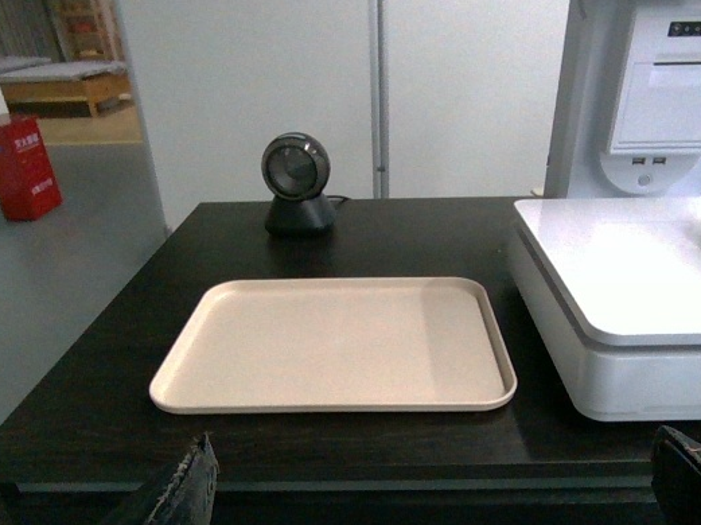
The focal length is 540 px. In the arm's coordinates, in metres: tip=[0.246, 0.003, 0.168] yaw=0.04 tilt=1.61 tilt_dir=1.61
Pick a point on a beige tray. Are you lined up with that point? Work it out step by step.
Beige tray: pixel (303, 345)
Going straight down, the gripper lands: below the picture
Error right in the picture ≈ -0.080 m
Error up in the picture ≈ 0.360 m
Picture right, in the arm's axes = (cos(yaw), sin(yaw)) = (cos(0.04), sin(0.04)) = (0.999, 0.040)
Picture up, in the arm's axes = (-sin(yaw), cos(yaw)) = (-0.040, 0.999)
Move = error right × picture right + error up × picture up = -0.080 × (0.999, 0.040) + 0.360 × (-0.040, 0.999) = (-0.094, 0.356) m
Goal = tip + move = (0.246, 0.003) + (-0.094, 0.356) = (0.152, 0.359) m
Distance to move = √((-0.094)² + 0.356²) = 0.368 m
Lined up (within 0.02 m)? 0.368 ≥ 0.02, so no
